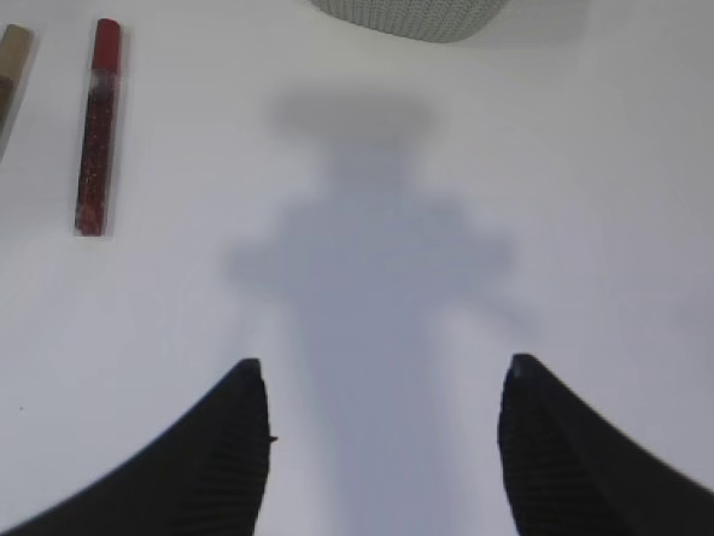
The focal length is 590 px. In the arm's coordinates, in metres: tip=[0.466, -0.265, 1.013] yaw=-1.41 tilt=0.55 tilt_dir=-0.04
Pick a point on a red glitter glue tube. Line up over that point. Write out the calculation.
Red glitter glue tube: pixel (105, 63)
Where the gripper would land: (327, 334)
Error right in the picture ~ -0.130 m
Error up in the picture ~ 0.159 m
Picture right, in the arm's axes = (cos(yaw), sin(yaw)) = (cos(-1.41), sin(-1.41)) = (0.160, -0.987)
Picture up, in the arm's axes = (-sin(yaw), cos(yaw)) = (0.987, 0.160)
Move = error right * picture right + error up * picture up = -0.130 * (0.160, -0.987) + 0.159 * (0.987, 0.160) = (0.136, 0.154) m
Target = tip + move = (0.466, -0.265) + (0.136, 0.154) = (0.602, -0.111) m
Length of the move = sqrt(0.136**2 + 0.154**2) = 0.205 m
Lined up already (within 0.02 m)? 0.205 >= 0.02, so no
